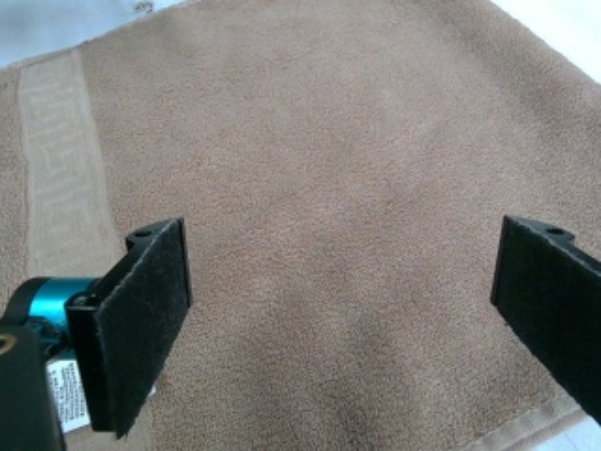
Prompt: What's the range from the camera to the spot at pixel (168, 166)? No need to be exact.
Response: 24 cm

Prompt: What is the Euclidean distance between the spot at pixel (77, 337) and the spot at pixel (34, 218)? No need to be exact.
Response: 20 cm

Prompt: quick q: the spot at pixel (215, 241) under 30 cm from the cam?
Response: yes

